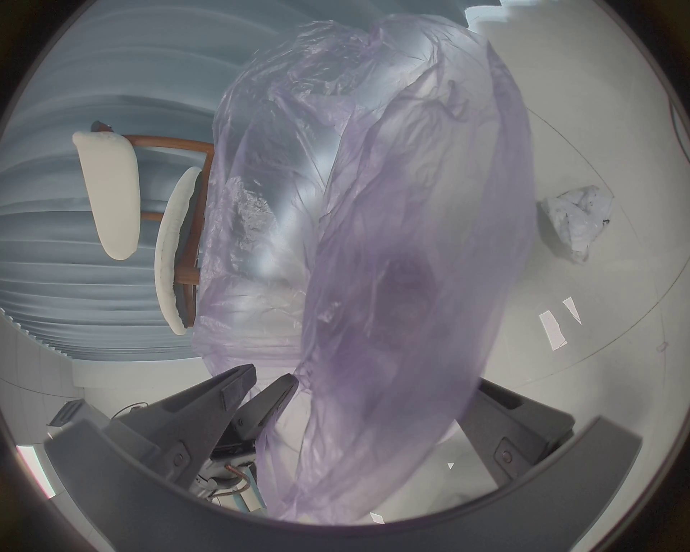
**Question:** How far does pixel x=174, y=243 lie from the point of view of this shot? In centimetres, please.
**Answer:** 21.7 cm from the camera.

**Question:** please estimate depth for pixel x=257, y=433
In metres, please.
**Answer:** Looks like 0.115 m.

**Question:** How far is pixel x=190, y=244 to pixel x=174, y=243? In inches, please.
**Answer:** 4.2 in

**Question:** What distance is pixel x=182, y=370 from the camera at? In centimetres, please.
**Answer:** 209.7 cm or so.

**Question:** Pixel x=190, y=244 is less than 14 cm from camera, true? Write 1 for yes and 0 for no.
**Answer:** 0

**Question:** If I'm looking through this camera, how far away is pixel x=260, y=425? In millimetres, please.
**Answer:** It's roughly 122 mm from the lens.

